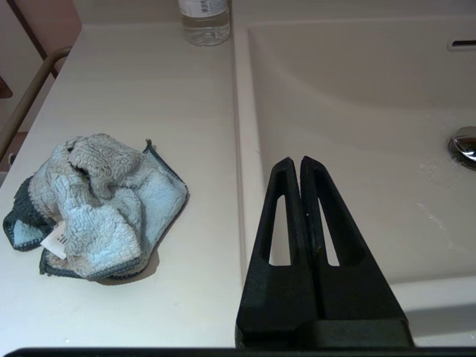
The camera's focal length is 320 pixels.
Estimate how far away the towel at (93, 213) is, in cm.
27.4
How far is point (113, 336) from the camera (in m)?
0.221
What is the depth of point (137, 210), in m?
0.263
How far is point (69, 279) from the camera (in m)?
0.246
